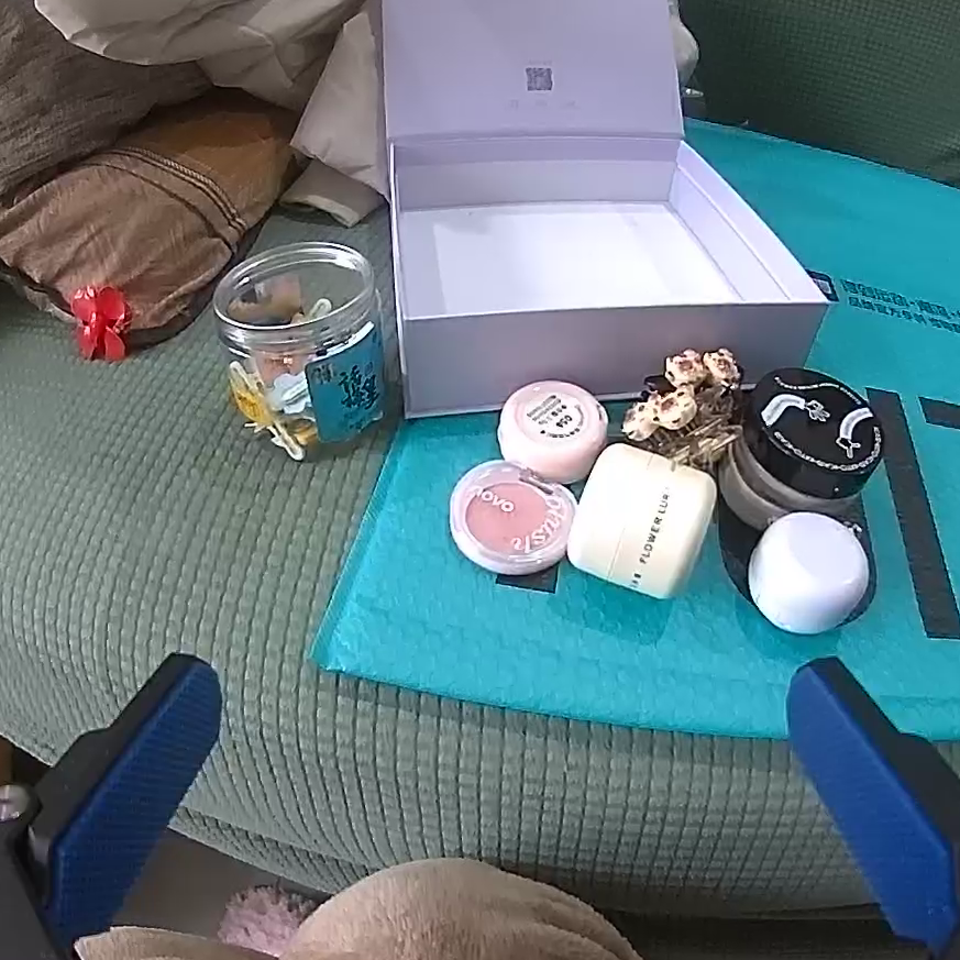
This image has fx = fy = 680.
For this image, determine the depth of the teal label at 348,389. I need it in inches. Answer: 11.5 in
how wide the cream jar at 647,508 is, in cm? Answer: 4.6 cm
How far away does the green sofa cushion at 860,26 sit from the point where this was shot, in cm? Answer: 53.9 cm
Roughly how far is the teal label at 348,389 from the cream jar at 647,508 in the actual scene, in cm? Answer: 14.1 cm
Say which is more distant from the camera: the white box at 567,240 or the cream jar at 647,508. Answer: The white box
